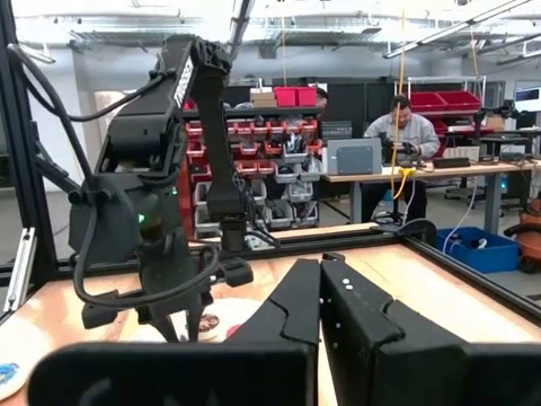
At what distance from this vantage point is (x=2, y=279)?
26.26 inches

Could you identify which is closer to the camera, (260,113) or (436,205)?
(260,113)

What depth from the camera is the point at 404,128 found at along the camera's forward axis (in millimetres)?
2609

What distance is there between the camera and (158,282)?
363 millimetres

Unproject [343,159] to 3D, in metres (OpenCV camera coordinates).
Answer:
(0.456, -0.271, 2.270)

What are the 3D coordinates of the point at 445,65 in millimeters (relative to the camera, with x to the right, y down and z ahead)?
(2372, -1852, 4840)

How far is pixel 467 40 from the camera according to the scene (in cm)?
475.1

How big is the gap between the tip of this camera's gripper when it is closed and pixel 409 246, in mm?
698

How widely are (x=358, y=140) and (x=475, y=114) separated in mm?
1648

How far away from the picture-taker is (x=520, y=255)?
2.414m

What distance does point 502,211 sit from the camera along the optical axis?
3350mm

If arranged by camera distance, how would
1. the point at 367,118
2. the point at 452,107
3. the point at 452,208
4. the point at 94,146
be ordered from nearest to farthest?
the point at 452,107
the point at 452,208
the point at 367,118
the point at 94,146

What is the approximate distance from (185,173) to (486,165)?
6.807ft

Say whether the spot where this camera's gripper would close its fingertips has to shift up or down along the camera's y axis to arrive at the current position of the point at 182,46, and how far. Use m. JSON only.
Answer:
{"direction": "up", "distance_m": 0.222}

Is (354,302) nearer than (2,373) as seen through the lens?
Yes

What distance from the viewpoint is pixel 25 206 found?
644mm

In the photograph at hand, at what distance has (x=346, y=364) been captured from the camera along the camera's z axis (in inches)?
2.92

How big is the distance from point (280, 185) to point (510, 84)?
4.336 metres

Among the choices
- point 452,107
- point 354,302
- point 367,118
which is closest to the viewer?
point 354,302

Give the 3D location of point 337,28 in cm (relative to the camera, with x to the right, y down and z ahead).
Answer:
(83.6, -216.6, 450.6)

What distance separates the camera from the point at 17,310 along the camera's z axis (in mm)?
569

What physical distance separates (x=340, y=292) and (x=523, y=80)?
6073 mm

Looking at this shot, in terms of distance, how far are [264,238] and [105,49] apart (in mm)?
4898

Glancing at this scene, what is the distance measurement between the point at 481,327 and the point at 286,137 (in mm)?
1842

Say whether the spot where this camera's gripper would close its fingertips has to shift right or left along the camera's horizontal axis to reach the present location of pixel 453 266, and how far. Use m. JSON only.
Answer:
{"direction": "right", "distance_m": 0.302}

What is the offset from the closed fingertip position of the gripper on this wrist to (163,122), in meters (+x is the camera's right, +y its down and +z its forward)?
(-0.119, -0.098, 0.253)
